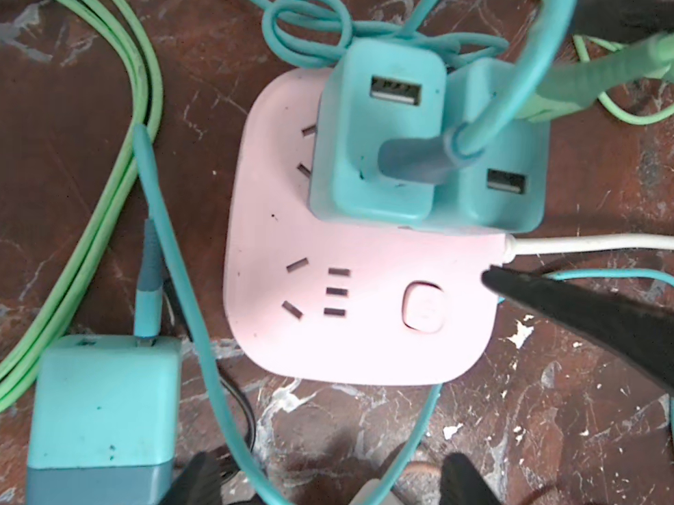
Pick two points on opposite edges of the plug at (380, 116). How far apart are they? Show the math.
True size ≈ 4.0 cm
Edges: (367, 222), (390, 41)
Apparent size = √((390 - 367)² + (222 - 41)²) = 182 px
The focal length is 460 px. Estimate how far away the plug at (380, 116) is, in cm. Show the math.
Depth = focal length × true size / apparent size = 460 × 4.0 / 182 = 10.1 cm
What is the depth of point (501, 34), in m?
0.203
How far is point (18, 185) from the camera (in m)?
0.159
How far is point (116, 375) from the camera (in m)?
0.142
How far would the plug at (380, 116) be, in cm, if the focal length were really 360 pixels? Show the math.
Depth = focal length × true size / apparent size = 360 × 4.0 / 182 = 7.9 cm
